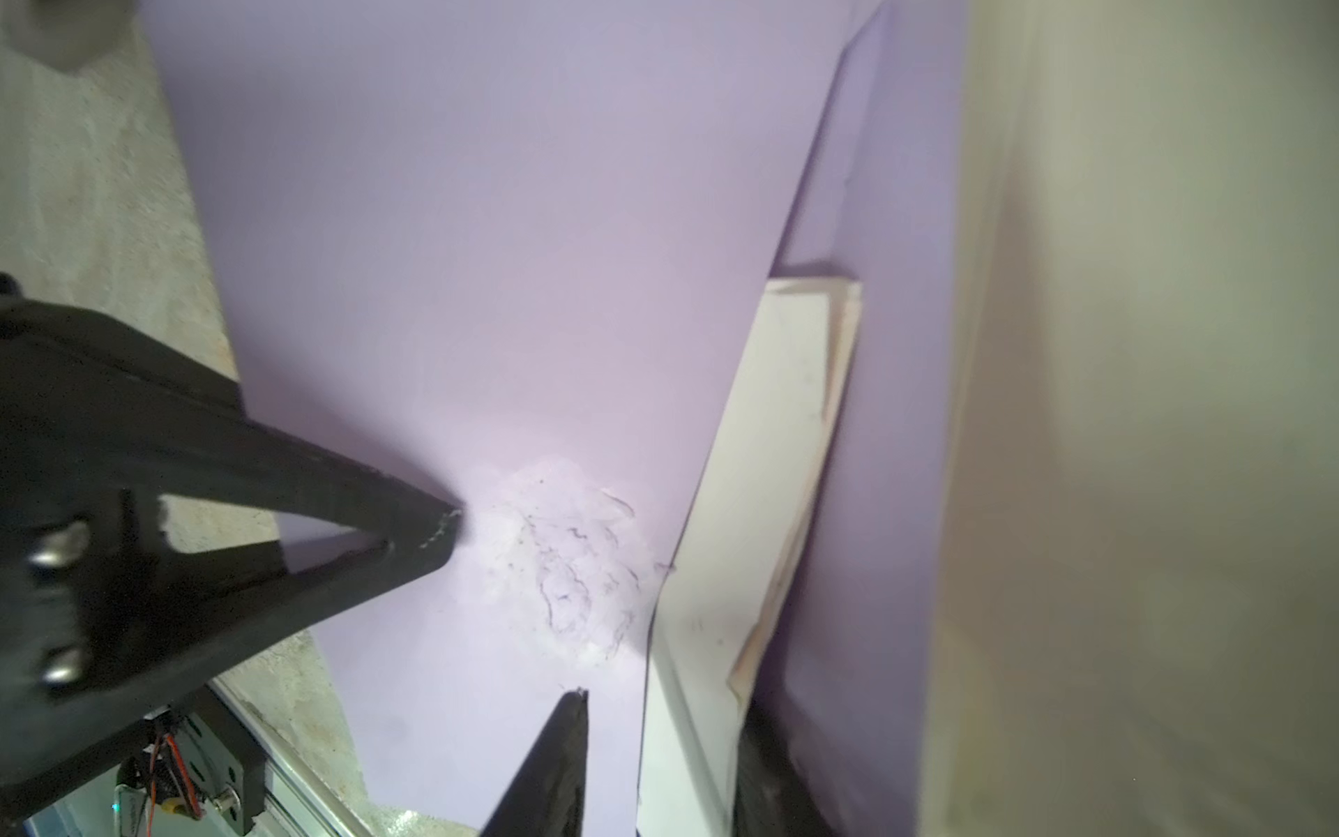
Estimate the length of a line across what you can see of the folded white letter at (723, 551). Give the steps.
Real size ≈ 2.3 cm
Edge pixels: (680, 540), (795, 570)
Apparent size = √((795 − 680)² + (570 − 540)²) = 119 px
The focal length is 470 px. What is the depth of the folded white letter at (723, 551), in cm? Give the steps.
Distance from the camera = focal length × real size ÷ apparent size = 470 × 2.3 ÷ 119 = 9.1 cm
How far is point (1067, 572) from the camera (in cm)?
7.5
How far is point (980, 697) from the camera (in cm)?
8.4
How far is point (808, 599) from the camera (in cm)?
9.0
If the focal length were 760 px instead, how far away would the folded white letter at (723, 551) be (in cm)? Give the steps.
Distance from the camera = focal length × real size ÷ apparent size = 760 × 2.3 ÷ 119 = 14.7 cm
